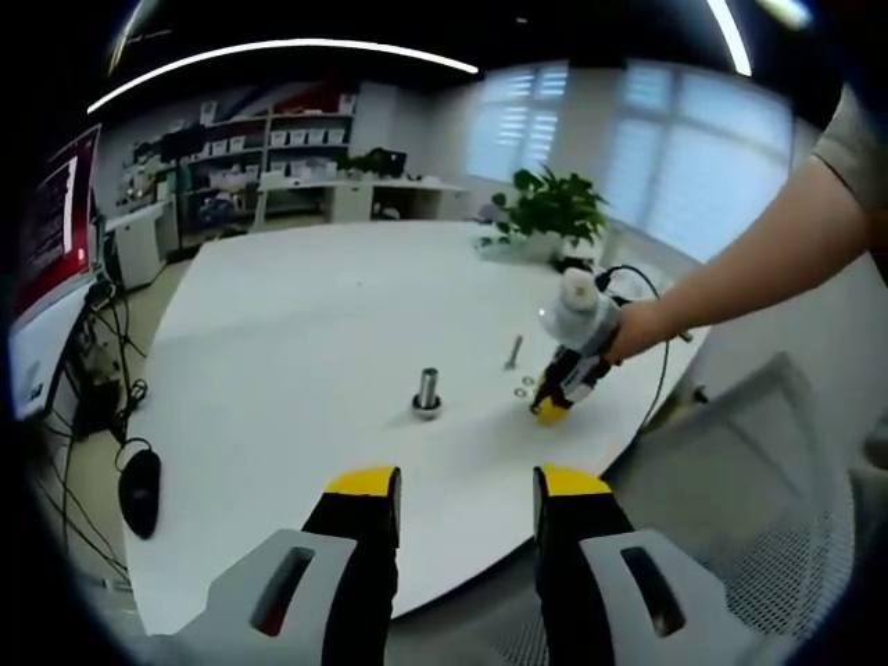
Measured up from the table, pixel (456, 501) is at 0.0 cm.
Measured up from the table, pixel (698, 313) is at 21.5 cm.
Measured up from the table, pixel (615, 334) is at 15.9 cm.
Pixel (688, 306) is 21.7 cm above the table.
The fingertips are 17.4 cm off the table.
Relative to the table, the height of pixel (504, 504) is 0.0 cm.
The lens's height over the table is 28.4 cm.
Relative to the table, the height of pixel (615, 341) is 15.3 cm.
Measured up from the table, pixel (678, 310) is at 20.8 cm.
